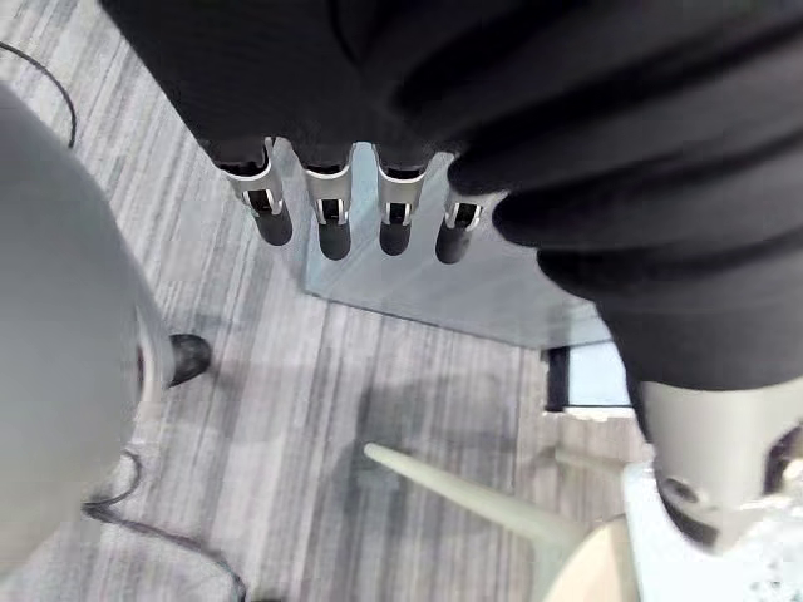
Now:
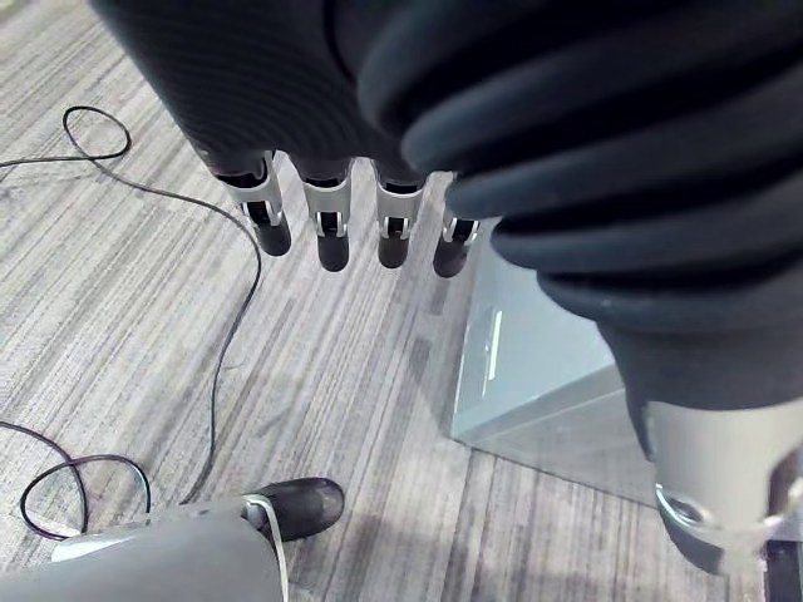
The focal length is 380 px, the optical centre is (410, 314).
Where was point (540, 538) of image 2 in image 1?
[383, 365]
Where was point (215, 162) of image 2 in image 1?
on the gripper
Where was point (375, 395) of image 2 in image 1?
[232, 259]
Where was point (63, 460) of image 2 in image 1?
out of view
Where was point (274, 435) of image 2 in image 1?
hidden
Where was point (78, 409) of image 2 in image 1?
out of view
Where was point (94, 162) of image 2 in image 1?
out of view
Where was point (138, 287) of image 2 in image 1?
out of view
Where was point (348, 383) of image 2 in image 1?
[200, 247]
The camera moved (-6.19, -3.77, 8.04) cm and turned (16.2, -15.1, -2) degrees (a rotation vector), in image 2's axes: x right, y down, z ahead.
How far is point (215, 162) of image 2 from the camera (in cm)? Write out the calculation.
Same point in image 1: it moves with the camera, so can't triangulate
Depth by eye ≈ 7.9 cm
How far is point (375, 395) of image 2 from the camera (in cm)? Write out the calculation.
Same point in image 1: (232, 259)
Lens distortion: small
With the camera's turn undone = (232, 259) rotated by (-16.2, 15.1, 2) degrees = (344, 364)
Shift in x = 344 - 375 = -31 px
Pixels from centre = 344 - 410 = -66 px
Depth = (focal length · move right - pixels from centre · move ahead) / shift = (380 · (-6.19) - (-66) · 8.04) / (-31) = (-2352.2 - (-530.64)) / (-31) = -1821.56 / (-31) = 58.8 cm
